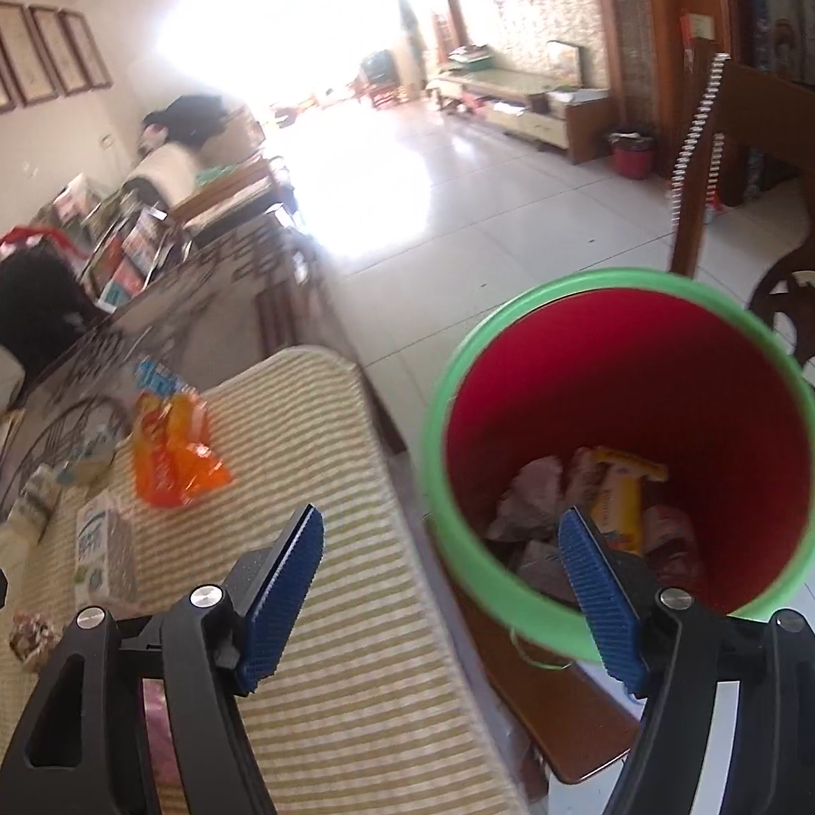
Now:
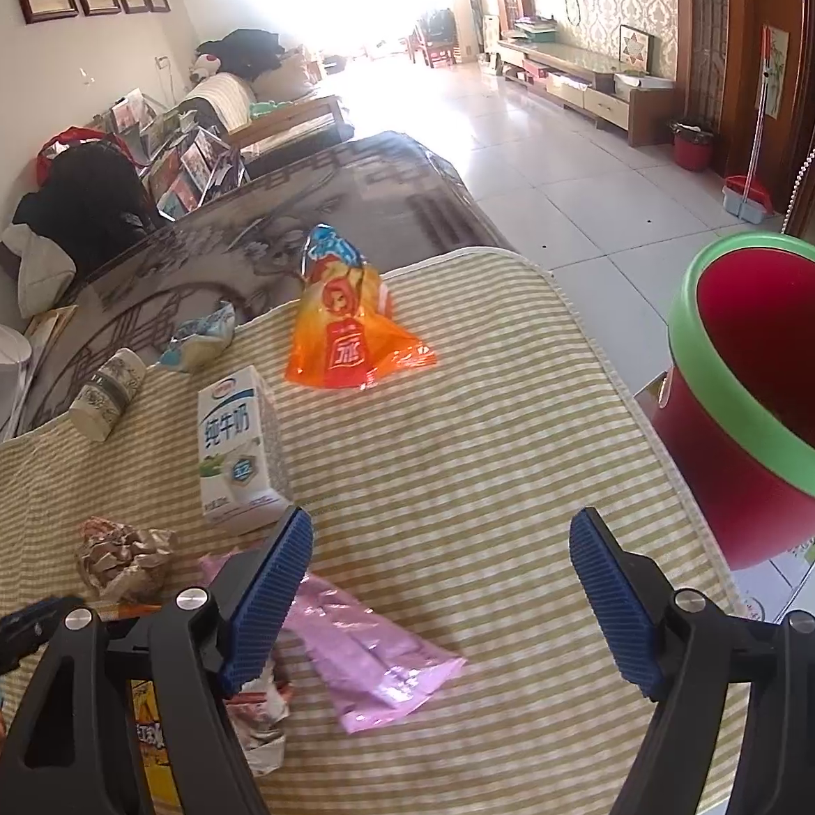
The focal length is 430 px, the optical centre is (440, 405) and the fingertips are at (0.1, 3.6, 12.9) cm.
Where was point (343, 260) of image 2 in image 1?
[157, 393]
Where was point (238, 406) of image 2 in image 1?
[96, 526]
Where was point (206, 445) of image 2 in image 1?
[79, 558]
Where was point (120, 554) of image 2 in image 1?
[34, 639]
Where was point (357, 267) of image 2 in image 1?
[168, 399]
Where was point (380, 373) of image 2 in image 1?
[193, 492]
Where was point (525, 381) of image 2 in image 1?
[297, 497]
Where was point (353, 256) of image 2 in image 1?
[168, 386]
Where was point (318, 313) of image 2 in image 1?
[143, 443]
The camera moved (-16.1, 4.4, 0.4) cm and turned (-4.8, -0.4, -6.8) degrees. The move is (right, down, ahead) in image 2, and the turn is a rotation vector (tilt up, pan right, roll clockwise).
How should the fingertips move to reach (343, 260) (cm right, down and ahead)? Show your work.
In image 1: (157, 393)
Lens distortion: too large to triangulate
Depth by eye ≈ 29.9 cm
Right of the camera ≈ -7.2 cm
Down from the camera ≈ -10.7 cm
Offset = (right, down, depth) − fingertips = (-7.2, -10.7, 29.9) − (0.1, 3.6, 12.9) = (-7.3, -14.3, 17.0) cm
If I closed now, would that point be between the fingertips? no
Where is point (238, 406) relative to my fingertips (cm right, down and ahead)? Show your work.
In image 1: (96, 526)
Lens distortion: too large to triangulate
Depth by eye ≈ 27.3 cm
Right of the camera ≈ -13.9 cm
Down from the camera ≈ 0.1 cm
Offset = (right, down, depth) − fingertips = (-13.9, 0.1, 27.3) − (0.1, 3.6, 12.9) = (-14.0, -3.5, 14.4) cm
If I closed now, would that point be between the fingertips? no
